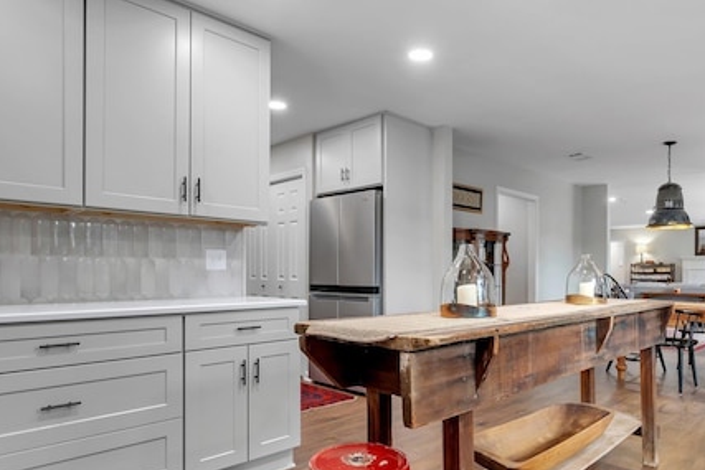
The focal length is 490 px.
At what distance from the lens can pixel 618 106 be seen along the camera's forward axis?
13.3 ft

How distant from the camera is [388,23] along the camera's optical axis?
2986mm

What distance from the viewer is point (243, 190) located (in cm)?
305

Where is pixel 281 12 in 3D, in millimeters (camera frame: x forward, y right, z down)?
(2943, -375, -1234)

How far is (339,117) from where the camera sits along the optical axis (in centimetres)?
471

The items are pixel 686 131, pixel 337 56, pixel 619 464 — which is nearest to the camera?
pixel 619 464

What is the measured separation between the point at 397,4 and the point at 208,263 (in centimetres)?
184

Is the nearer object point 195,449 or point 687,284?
point 195,449

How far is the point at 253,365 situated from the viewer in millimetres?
2576

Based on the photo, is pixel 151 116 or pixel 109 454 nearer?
pixel 109 454

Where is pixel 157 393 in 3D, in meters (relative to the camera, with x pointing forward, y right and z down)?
(2.28, -0.85, 0.71)

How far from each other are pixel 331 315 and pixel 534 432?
9.13 ft

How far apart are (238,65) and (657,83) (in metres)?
2.98

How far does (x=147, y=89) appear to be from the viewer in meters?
2.75

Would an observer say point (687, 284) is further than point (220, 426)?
Yes

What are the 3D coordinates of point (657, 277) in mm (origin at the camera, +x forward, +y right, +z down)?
(13029, 8714, 1214)

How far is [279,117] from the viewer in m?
4.82

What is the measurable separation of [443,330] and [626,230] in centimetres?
1512

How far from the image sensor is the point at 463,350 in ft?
4.55

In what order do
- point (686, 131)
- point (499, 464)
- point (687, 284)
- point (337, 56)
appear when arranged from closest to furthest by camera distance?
point (499, 464)
point (337, 56)
point (686, 131)
point (687, 284)

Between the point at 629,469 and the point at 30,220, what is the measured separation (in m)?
3.35

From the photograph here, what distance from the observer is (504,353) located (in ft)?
4.96

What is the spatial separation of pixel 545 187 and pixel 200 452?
6047 millimetres
